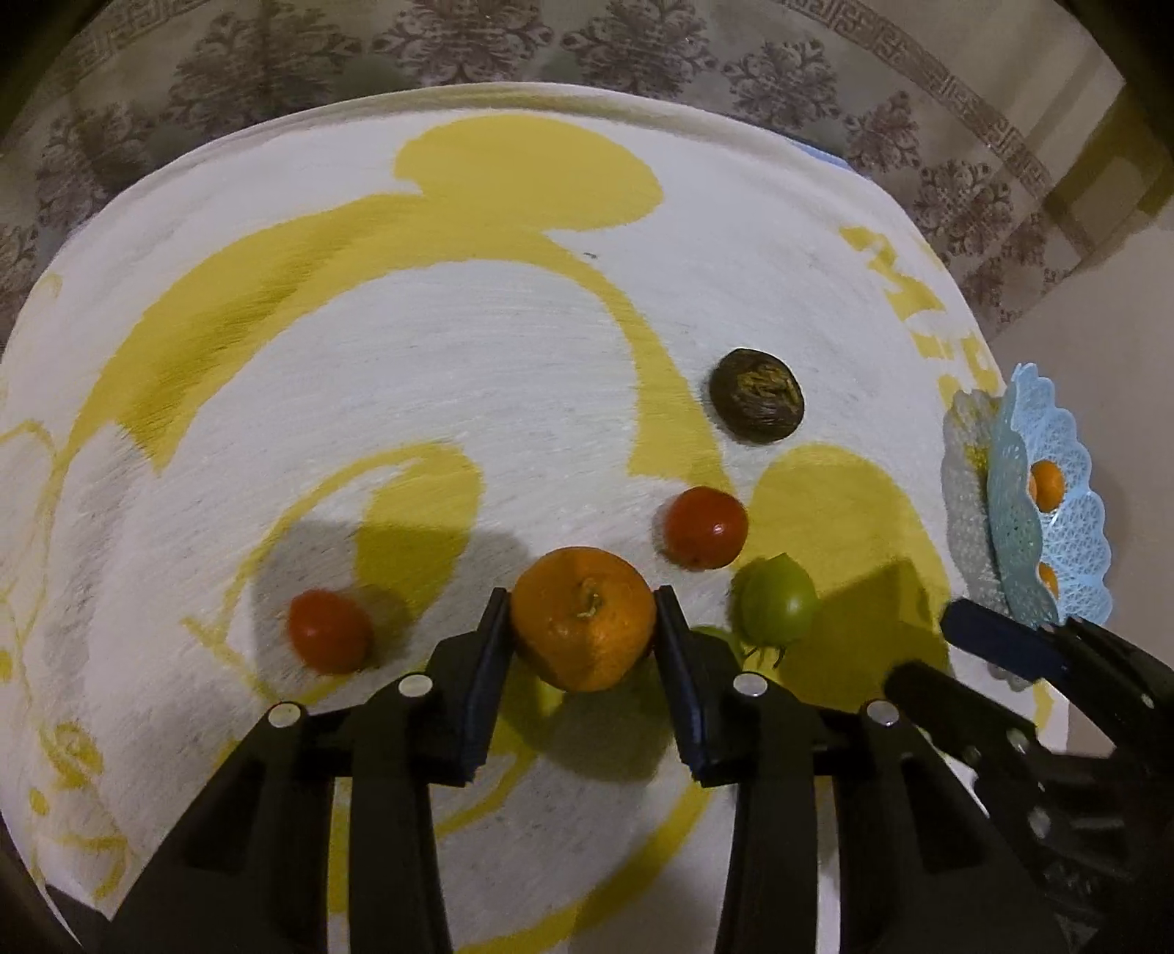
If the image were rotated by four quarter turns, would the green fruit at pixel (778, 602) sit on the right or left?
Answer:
Right
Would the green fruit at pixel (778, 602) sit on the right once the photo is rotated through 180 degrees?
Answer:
No
